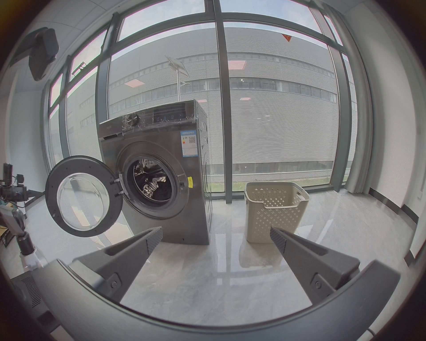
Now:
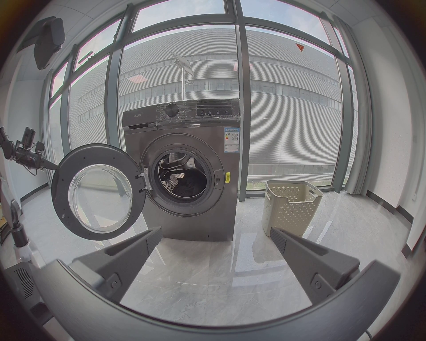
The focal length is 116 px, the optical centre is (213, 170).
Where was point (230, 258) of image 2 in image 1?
[204, 263]
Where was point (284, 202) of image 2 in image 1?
[261, 207]
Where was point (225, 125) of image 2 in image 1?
[182, 129]
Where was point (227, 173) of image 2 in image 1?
[189, 178]
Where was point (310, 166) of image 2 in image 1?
[304, 164]
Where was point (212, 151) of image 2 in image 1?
[172, 156]
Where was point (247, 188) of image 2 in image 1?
[237, 189]
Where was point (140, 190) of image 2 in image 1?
[116, 194]
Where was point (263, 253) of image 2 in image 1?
[239, 260]
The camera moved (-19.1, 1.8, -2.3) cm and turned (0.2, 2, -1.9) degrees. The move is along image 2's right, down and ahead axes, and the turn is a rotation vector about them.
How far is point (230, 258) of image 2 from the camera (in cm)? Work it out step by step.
Same point in image 1: (204, 263)
Lens distortion: too large to triangulate
Depth: about 57.6 cm
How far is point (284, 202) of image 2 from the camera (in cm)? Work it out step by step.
Same point in image 1: (261, 207)
Lens distortion: too large to triangulate
Depth: about 58.7 cm
